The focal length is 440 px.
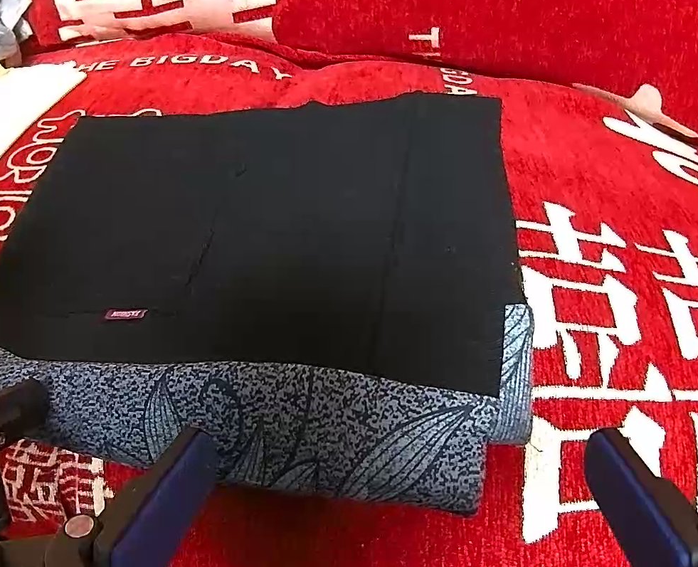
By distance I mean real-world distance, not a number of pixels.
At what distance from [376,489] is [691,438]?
186mm

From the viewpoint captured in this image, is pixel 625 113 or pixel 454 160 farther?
pixel 625 113

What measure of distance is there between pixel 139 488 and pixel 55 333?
118 millimetres

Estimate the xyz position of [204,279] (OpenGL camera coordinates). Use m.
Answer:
(-0.057, 0.002, -0.167)

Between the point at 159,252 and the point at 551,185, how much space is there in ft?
0.86

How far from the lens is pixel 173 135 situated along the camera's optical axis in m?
0.22

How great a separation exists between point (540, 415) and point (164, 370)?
16.5 centimetres

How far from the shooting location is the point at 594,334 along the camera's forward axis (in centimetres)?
21.1

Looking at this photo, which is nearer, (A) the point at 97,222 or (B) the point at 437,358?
(B) the point at 437,358

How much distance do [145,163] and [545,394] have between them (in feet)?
0.78

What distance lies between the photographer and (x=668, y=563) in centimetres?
5.4

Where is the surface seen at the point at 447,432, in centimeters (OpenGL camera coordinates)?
(2.9, -4.5, -12.3)

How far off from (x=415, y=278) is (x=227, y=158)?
4.52 inches

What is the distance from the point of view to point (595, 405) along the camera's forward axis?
18.8 centimetres

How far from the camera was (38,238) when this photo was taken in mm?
192

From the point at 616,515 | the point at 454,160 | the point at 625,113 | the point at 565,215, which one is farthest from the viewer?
the point at 625,113

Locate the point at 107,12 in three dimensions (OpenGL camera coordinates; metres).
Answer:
(-0.335, 0.365, -0.442)

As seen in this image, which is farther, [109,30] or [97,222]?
[109,30]

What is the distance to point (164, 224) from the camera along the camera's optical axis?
7.38 inches

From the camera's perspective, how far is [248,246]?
17.2 cm

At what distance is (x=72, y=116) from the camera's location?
0.34m

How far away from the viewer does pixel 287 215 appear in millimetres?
178

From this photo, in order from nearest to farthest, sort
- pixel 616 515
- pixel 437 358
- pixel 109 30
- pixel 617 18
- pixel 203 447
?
pixel 616 515
pixel 203 447
pixel 437 358
pixel 617 18
pixel 109 30
